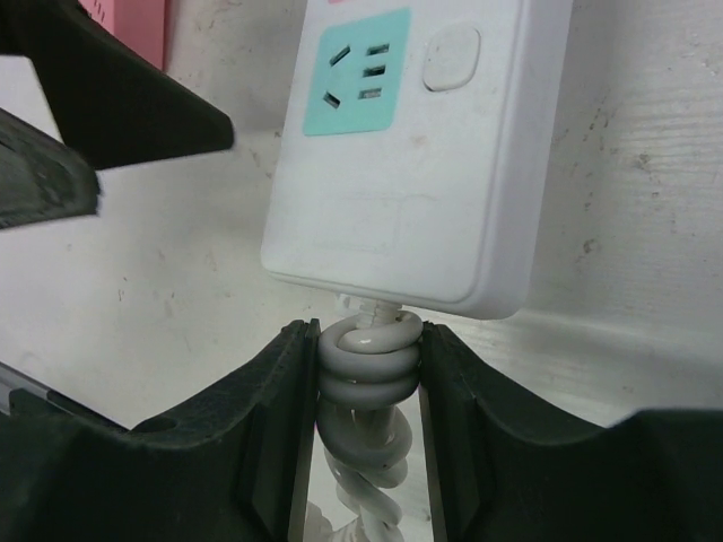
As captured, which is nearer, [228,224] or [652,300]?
[652,300]

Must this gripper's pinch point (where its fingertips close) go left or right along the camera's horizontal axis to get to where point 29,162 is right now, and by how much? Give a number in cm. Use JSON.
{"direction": "left", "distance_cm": 7.7}

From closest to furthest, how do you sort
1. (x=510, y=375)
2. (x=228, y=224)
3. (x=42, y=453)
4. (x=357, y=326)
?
(x=42, y=453), (x=357, y=326), (x=510, y=375), (x=228, y=224)

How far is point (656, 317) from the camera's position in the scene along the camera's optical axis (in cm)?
17.2

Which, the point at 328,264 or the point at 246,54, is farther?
the point at 246,54

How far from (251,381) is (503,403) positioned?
0.155 ft

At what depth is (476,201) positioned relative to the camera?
0.362 ft

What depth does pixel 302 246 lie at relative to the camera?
140 mm

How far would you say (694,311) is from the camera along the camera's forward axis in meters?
0.165

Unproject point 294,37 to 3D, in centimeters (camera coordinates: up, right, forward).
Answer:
(12.2, -3.5, 25.6)

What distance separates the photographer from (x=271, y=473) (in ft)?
0.274

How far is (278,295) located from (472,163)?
188mm

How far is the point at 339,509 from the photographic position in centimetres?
27.1

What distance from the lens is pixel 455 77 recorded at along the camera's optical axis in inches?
4.61

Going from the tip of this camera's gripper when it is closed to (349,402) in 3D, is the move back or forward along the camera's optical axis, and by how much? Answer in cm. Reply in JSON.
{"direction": "back", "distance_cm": 2.3}

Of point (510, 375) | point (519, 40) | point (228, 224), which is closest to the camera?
point (519, 40)

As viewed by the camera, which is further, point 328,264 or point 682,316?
point 682,316

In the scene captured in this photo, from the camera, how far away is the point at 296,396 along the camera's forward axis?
0.108m

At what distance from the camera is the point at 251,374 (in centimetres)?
10.0

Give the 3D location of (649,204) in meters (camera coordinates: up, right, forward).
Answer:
(0.024, 0.102, 0.170)

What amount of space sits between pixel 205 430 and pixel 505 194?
78 millimetres

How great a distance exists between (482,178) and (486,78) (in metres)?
0.024

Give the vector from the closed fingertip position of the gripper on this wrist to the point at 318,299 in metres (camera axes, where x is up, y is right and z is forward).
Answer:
(0.003, -0.025, 0.115)

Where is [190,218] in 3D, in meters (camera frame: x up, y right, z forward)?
(0.034, -0.110, 0.320)

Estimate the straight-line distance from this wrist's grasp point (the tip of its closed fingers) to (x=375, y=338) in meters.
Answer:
0.022

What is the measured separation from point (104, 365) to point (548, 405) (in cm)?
40.8

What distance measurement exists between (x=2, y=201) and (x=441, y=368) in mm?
108
